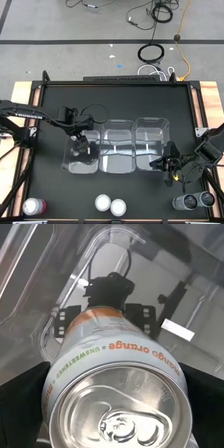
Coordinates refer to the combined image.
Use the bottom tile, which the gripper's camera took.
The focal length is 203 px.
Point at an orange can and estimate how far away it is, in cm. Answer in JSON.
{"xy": [116, 386], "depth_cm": 7.5}
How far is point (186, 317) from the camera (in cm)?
18.3
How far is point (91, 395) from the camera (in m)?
0.076
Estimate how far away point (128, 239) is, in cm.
16.8
